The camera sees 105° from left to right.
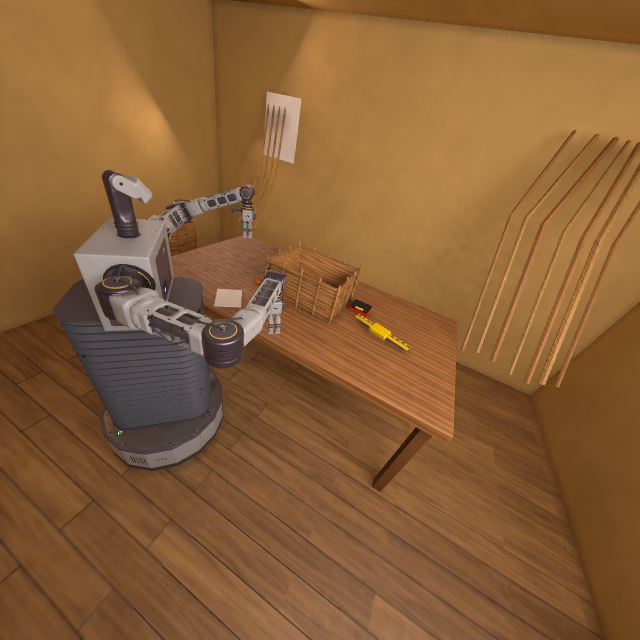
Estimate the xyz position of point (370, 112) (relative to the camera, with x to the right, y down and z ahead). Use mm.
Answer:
(407, -1674, 1983)

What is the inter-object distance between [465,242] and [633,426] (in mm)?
1578

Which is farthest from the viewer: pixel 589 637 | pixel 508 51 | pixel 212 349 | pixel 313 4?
pixel 313 4

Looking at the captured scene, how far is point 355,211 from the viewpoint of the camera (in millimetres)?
2393

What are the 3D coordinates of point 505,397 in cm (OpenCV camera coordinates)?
(178.8, 74.7, 237.0)

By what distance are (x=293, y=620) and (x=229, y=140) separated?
12.034ft

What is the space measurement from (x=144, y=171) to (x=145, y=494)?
2.517 meters

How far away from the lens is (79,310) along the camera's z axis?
2.840ft

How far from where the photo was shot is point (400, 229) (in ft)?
7.508

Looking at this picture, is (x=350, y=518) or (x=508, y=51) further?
(x=508, y=51)

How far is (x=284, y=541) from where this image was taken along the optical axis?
1227mm

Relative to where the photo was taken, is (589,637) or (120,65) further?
(120,65)

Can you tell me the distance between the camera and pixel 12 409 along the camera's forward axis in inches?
56.81

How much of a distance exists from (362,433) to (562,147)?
2195mm

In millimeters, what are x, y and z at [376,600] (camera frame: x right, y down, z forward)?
(260, 1290, 1131)

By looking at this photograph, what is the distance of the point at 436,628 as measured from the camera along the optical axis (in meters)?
1.100

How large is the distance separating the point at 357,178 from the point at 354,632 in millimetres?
2893

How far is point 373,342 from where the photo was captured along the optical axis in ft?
4.481

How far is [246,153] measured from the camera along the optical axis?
2616 millimetres

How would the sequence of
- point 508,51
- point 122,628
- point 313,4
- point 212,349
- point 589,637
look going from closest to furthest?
point 212,349
point 122,628
point 589,637
point 508,51
point 313,4

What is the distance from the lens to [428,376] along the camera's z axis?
4.065 feet

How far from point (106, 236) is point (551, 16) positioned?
2.371 meters

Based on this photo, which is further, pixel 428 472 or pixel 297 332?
pixel 428 472
